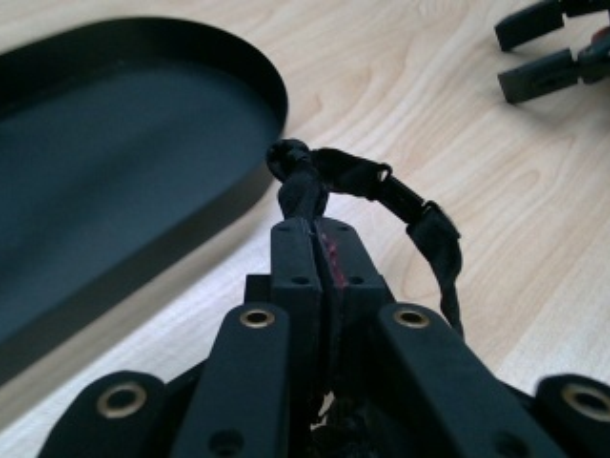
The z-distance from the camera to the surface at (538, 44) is 34.0 centimetres.
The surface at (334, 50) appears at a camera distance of 30.6 centimetres.
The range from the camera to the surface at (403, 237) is 21.5 centimetres.
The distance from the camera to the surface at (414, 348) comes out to 6.5 centimetres.
